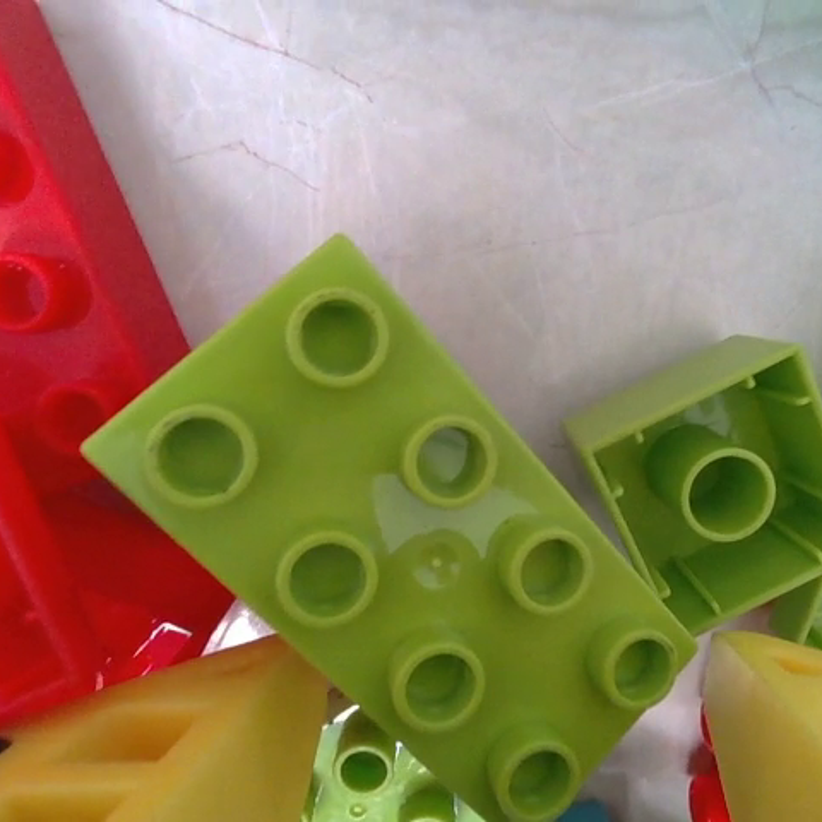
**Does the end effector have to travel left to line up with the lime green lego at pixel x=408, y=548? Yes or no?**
Yes.

